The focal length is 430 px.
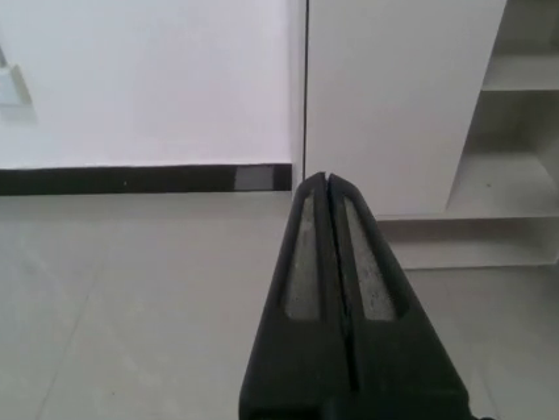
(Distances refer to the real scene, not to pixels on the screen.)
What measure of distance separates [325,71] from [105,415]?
555 mm

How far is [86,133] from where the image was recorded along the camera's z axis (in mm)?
879

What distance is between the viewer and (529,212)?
717 millimetres

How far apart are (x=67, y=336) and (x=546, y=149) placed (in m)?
0.91

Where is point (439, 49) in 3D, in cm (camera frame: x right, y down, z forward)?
(20.4, -20.5, 53.5)

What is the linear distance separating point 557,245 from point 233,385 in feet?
2.08

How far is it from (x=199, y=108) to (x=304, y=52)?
37.9cm

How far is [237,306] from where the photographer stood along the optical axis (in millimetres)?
739

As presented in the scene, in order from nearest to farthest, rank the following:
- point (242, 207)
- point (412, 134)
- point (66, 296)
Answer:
point (412, 134), point (66, 296), point (242, 207)

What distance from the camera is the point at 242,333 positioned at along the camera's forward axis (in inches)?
27.52

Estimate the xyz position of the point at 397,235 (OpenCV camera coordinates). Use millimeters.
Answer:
(230, 48, 830)

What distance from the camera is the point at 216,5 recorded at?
29.20 inches

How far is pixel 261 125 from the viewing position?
34.62 inches

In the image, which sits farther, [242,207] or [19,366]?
[242,207]

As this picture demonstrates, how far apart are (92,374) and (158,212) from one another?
0.36 meters

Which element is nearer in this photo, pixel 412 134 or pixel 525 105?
pixel 412 134

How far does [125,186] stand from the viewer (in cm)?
94.5

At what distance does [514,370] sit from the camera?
64.7 cm

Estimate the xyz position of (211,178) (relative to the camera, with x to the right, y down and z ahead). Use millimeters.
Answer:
(-152, -70, 943)

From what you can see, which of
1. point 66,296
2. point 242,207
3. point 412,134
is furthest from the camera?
point 242,207

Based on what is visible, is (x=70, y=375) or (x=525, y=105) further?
(x=525, y=105)

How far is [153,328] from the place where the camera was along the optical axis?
0.71 metres

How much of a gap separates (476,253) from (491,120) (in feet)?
0.95
